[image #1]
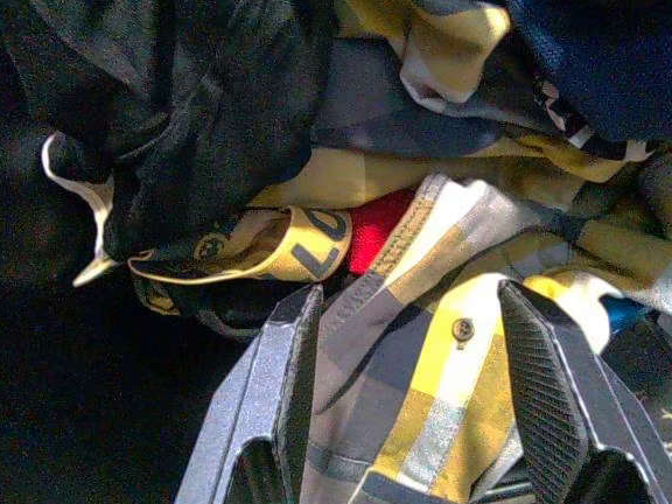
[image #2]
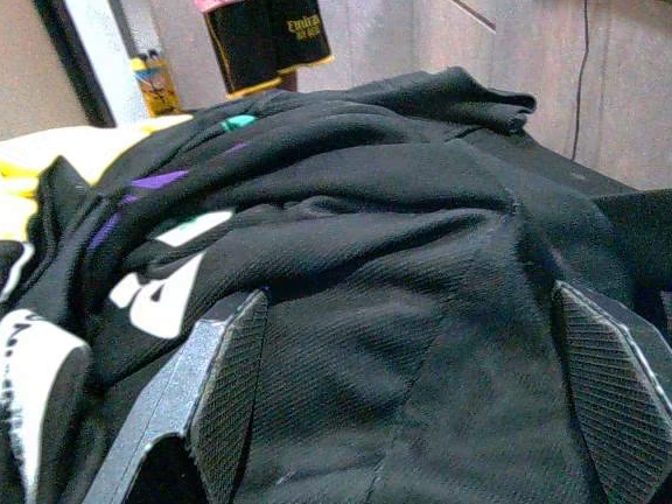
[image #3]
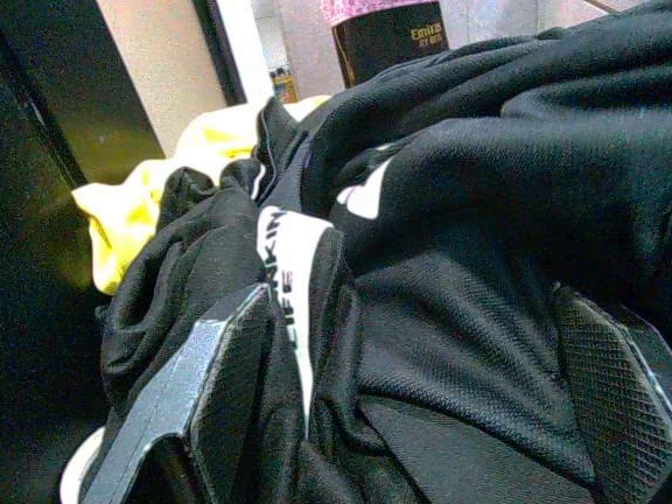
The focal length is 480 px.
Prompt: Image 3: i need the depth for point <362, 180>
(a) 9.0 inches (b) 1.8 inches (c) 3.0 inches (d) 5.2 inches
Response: d

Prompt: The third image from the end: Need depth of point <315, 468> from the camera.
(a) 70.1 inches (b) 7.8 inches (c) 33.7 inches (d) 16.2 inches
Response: b

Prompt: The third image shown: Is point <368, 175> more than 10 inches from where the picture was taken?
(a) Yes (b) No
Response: b

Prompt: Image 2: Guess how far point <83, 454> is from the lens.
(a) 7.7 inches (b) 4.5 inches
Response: b

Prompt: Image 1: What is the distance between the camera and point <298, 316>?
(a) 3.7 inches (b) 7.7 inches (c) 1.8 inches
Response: a

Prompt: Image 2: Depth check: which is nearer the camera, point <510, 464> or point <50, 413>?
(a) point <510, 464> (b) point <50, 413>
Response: a

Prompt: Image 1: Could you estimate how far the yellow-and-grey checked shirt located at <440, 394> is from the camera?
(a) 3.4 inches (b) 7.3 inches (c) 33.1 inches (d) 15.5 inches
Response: b

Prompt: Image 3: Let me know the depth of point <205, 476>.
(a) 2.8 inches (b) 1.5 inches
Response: a

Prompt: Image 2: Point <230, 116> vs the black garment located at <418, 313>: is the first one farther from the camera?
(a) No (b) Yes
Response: b

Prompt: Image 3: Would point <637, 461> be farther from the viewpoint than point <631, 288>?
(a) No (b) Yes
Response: a

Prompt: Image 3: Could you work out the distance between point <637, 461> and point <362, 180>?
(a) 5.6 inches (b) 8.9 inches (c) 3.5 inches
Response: c

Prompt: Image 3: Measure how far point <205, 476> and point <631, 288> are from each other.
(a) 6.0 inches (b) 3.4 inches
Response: b

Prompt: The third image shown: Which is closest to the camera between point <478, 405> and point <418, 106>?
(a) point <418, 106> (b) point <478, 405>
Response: b

